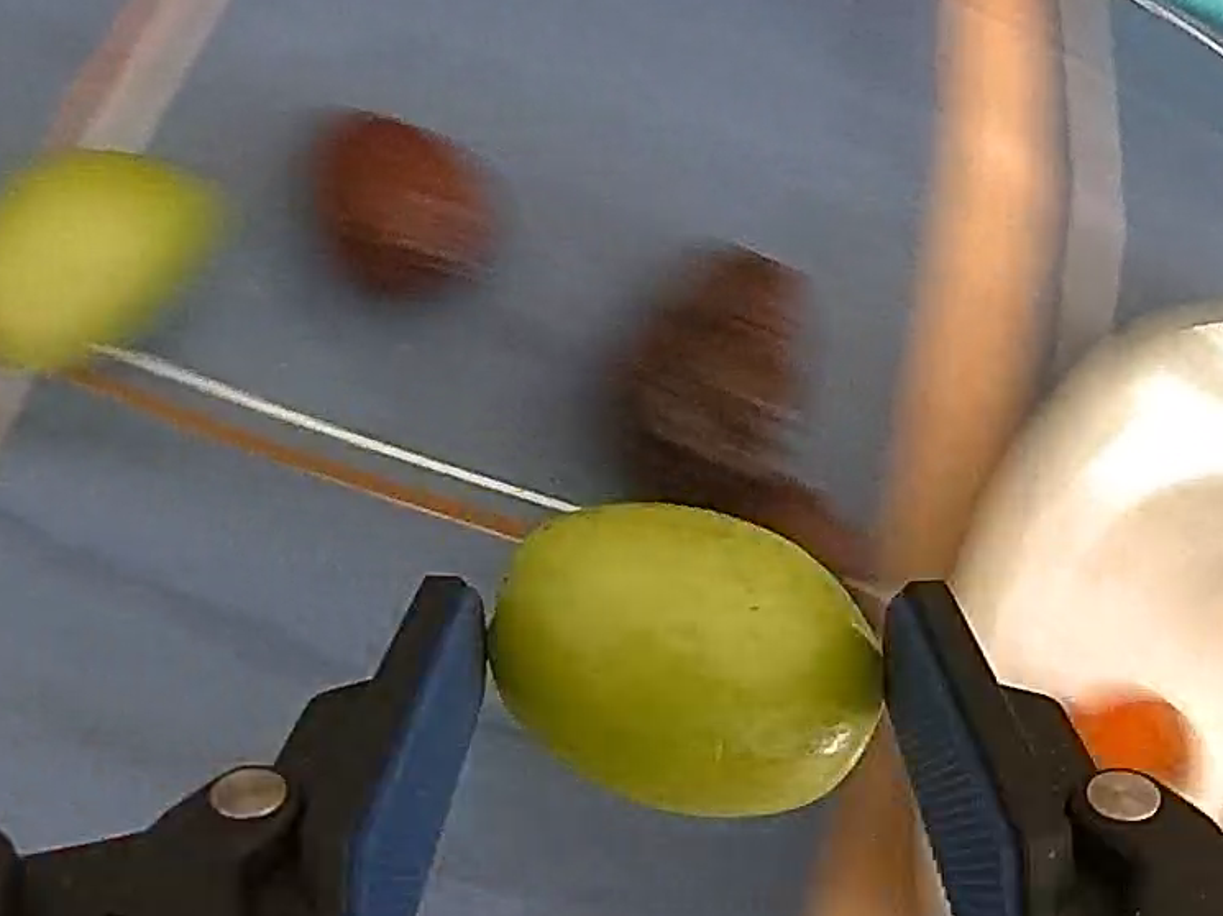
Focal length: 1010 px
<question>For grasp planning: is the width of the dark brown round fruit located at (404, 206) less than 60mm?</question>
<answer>yep</answer>
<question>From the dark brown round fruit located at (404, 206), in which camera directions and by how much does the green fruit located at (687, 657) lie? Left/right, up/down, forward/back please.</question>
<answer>right: 51mm; down: 59mm; back: 75mm</answer>
